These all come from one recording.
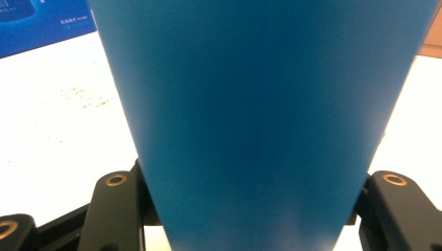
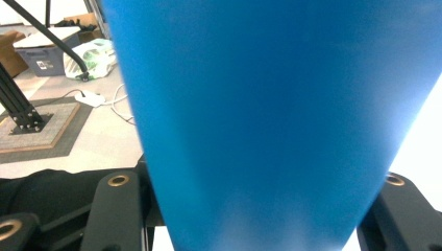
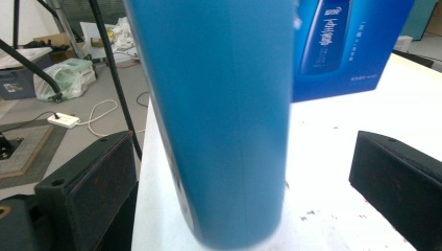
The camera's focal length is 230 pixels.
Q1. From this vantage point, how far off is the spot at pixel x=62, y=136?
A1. 2.094 metres

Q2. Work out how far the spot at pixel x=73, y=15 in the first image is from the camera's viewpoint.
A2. 0.390 metres

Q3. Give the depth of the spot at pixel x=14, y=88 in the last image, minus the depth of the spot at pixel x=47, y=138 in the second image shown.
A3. 1.213 metres

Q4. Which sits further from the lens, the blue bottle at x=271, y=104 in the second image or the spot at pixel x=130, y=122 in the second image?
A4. the spot at pixel x=130, y=122 in the second image

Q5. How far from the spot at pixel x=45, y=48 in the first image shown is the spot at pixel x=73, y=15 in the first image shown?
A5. 0.074 metres

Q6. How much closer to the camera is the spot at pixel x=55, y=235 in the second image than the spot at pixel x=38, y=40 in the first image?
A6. 0.300 metres

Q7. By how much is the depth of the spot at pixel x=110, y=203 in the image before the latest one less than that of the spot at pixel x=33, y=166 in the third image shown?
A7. 1.718 metres

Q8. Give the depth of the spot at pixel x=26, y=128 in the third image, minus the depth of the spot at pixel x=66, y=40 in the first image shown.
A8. 1.877 metres

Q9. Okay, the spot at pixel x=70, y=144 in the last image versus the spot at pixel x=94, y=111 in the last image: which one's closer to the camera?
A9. the spot at pixel x=70, y=144 in the last image

